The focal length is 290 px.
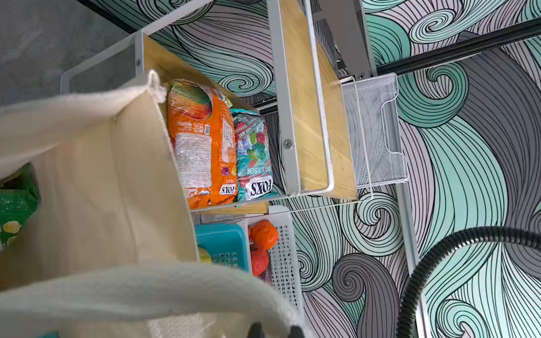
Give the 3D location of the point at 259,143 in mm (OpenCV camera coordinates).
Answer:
(-18, -41, 500)

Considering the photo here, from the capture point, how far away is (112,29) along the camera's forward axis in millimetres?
504

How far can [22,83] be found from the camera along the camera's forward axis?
366 millimetres

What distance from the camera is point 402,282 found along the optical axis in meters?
0.769

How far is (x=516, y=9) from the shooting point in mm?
645

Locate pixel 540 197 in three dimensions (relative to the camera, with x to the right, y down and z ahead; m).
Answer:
(0.633, 0.062, 0.667)

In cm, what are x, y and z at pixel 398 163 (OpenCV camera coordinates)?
(32.9, -1.3, 74.0)

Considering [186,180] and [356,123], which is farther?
[356,123]

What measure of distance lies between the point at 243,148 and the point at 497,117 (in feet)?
2.200

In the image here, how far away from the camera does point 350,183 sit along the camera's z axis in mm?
440

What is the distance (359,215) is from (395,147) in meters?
0.207

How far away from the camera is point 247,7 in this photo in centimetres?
56.5

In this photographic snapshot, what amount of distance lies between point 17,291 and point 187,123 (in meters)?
0.273

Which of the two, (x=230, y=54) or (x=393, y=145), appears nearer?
(x=230, y=54)

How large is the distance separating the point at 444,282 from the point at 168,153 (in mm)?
810

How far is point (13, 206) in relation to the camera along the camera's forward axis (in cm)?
21.1

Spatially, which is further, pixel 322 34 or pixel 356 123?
pixel 356 123

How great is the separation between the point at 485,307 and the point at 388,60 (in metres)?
0.638

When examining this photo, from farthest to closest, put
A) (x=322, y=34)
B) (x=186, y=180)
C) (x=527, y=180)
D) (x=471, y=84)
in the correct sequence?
(x=471, y=84) → (x=527, y=180) → (x=322, y=34) → (x=186, y=180)

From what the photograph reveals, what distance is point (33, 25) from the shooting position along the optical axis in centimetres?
39.0

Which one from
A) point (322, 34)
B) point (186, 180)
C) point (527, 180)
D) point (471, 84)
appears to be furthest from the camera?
point (471, 84)

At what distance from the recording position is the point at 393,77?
0.748m

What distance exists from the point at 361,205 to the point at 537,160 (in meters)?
0.420
